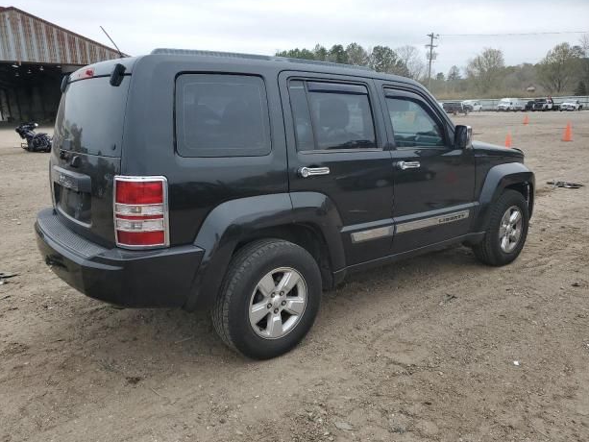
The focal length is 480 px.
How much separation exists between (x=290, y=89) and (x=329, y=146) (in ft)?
1.60

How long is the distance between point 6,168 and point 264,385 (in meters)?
12.2

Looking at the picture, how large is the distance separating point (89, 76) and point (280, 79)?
1270mm

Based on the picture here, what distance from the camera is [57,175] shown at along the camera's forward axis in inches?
134

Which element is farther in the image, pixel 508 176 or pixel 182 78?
pixel 508 176

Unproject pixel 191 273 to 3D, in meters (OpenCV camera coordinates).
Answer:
(-0.61, 0.31, 2.80)

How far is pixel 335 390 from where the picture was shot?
2.93 meters

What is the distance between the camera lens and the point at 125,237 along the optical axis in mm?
2678

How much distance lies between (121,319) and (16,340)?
74 cm

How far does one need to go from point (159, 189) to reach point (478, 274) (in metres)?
3.54

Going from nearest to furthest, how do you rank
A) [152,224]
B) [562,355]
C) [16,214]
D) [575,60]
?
[152,224] → [562,355] → [16,214] → [575,60]

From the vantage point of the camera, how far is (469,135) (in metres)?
4.23

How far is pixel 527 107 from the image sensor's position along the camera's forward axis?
54.0 meters

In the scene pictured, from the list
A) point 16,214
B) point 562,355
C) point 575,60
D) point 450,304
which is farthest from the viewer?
point 575,60

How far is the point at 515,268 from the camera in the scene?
5.03m

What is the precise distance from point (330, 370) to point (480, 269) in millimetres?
2598

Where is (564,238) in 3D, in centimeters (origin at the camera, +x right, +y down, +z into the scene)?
(343, 23, 607)

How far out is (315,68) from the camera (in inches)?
136

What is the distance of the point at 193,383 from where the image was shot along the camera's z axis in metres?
3.01

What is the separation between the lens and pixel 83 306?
160 inches

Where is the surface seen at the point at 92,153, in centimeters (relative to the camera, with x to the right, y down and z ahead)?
(-123, -41, 288)

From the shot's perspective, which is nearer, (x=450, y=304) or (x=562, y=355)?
(x=562, y=355)

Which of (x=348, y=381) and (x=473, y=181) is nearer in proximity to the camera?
(x=348, y=381)
